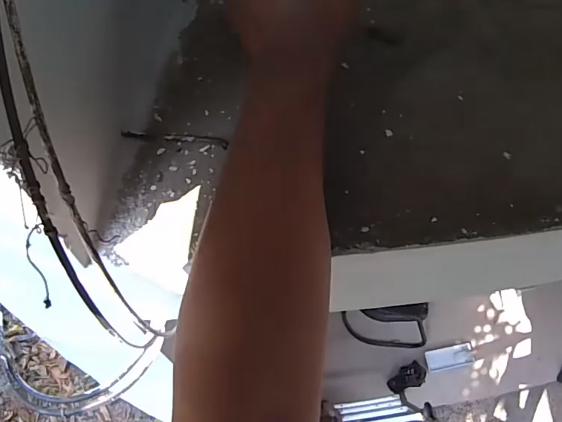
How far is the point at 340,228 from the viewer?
30.8 cm

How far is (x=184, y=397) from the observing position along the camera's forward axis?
211 millimetres

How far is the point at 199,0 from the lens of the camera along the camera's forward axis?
515 mm

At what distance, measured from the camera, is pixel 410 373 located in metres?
2.741

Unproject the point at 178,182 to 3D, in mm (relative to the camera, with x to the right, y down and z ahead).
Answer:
(-80, -21, 347)

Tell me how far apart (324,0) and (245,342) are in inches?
9.24

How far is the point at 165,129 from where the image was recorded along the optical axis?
0.381m

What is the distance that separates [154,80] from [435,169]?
0.898 ft

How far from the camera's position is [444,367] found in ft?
9.188

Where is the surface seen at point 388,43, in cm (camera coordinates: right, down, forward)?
(10.4, -16.7, 42.6)

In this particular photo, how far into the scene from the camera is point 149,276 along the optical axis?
30.5 cm

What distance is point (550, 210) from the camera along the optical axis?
29.3 cm

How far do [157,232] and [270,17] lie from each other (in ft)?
0.556

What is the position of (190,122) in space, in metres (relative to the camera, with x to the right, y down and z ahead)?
(-0.080, -0.074, 0.385)

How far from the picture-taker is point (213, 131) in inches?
14.86
